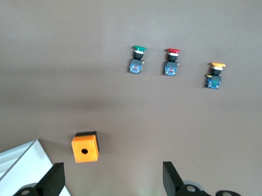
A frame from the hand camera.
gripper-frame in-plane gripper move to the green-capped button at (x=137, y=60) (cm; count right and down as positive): (5, -15)
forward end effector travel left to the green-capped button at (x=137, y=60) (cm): 34
